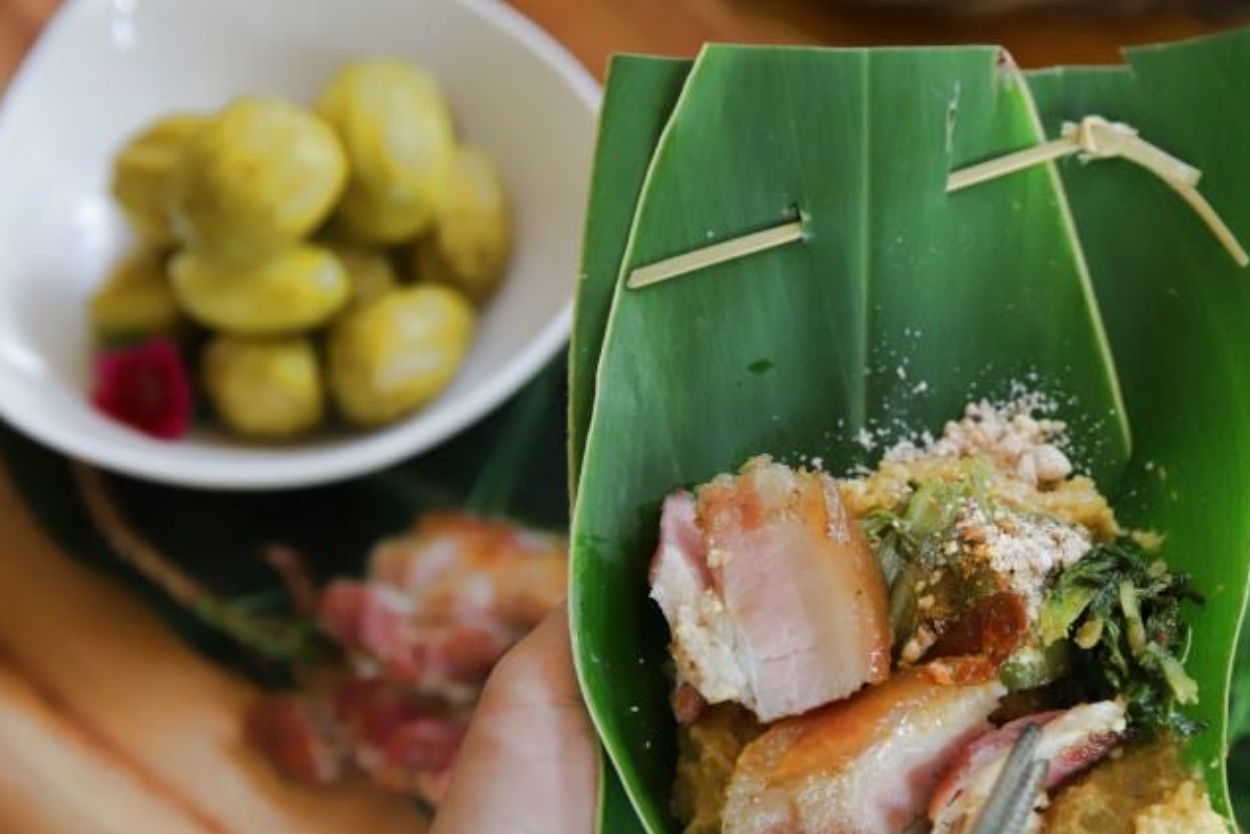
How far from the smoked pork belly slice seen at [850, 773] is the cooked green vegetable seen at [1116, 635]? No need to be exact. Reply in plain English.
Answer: Measured point to point, the cooked green vegetable seen at [1116, 635] and the smoked pork belly slice seen at [850, 773] are 5 cm apart.
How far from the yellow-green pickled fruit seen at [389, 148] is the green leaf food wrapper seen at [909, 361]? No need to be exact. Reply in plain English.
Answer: Measured point to point, the green leaf food wrapper seen at [909, 361] and the yellow-green pickled fruit seen at [389, 148] are 16 cm apart.
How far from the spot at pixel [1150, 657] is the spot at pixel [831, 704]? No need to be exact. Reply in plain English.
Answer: Measured point to point, the spot at pixel [831, 704] and the spot at pixel [1150, 657] are 5 cm apart.
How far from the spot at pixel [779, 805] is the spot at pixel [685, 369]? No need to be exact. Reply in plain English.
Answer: Measured point to point, the spot at pixel [685, 369] and the spot at pixel [779, 805] are 7 cm apart.
